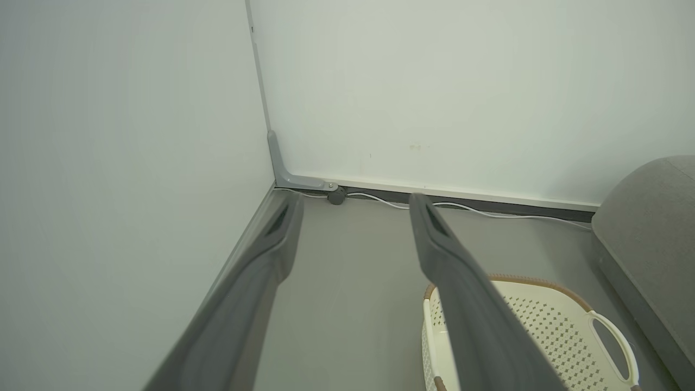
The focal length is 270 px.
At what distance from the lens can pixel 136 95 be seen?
11.89 inches

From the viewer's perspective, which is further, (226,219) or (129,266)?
(226,219)

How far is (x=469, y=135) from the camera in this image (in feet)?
2.118

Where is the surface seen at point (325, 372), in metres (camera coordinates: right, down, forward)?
(-0.035, 0.305, 0.434)

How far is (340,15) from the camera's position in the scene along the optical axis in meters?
0.530

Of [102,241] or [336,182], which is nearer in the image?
[102,241]

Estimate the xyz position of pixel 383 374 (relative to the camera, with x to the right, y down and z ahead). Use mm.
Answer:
(61, 309, 433)

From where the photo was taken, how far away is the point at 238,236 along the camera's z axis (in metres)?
0.570

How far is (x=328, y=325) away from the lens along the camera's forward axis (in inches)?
19.56

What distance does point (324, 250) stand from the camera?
63.6 centimetres

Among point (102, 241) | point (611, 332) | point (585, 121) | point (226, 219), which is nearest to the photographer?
point (102, 241)

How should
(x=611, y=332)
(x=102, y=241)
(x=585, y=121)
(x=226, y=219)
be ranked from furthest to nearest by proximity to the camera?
(x=585, y=121) > (x=226, y=219) > (x=611, y=332) > (x=102, y=241)

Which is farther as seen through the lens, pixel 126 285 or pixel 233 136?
pixel 233 136

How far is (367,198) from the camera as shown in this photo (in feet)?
2.566

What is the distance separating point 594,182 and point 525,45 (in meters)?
0.424

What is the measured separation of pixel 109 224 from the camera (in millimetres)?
284

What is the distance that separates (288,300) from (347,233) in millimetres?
217

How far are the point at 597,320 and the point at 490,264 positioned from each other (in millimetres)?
239

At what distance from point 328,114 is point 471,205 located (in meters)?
0.469

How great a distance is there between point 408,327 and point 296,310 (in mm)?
215

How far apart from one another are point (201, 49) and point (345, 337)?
54.1cm

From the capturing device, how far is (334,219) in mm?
717

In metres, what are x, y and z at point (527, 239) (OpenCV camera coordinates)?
(0.465, 0.132, 0.673)
